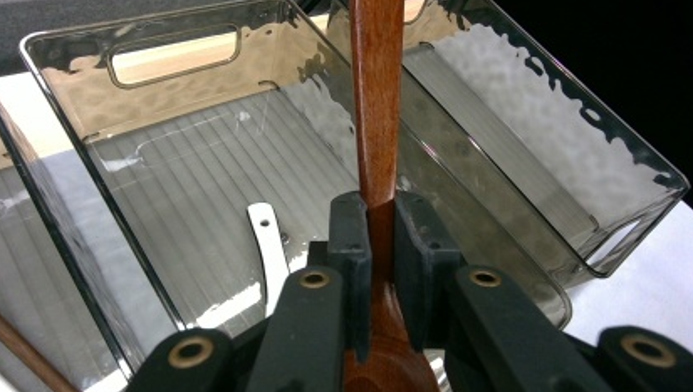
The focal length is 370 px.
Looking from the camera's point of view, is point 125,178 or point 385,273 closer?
point 385,273

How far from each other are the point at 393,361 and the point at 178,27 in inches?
8.88

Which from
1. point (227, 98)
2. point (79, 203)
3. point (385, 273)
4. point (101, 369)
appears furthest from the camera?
point (227, 98)

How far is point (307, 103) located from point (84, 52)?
14.8cm

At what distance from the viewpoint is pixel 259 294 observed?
21.5 centimetres

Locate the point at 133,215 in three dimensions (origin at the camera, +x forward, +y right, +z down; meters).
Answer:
(0.218, -0.128, 0.012)

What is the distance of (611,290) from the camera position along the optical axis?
0.29 m

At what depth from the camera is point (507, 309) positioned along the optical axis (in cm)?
6.0

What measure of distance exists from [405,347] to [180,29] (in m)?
0.23

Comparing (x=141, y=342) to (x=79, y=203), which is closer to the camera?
(x=141, y=342)

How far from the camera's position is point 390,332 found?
91 mm

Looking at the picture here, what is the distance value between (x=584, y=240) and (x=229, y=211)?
292mm

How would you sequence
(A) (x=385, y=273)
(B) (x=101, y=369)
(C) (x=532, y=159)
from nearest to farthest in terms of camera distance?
(A) (x=385, y=273) → (B) (x=101, y=369) → (C) (x=532, y=159)

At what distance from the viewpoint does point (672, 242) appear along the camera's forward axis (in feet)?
1.11

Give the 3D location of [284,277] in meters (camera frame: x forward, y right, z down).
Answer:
(0.211, -0.036, 0.047)

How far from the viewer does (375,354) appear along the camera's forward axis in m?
0.09

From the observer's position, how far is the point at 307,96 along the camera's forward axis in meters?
0.29

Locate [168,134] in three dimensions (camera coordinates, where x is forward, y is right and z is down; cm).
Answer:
(25.3, -12.4, -4.3)

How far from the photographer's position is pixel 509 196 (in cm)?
21.1

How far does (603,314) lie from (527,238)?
0.13 m

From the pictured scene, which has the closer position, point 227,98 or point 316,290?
point 316,290

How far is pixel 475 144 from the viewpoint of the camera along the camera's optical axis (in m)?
0.22

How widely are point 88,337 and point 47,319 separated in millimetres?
22
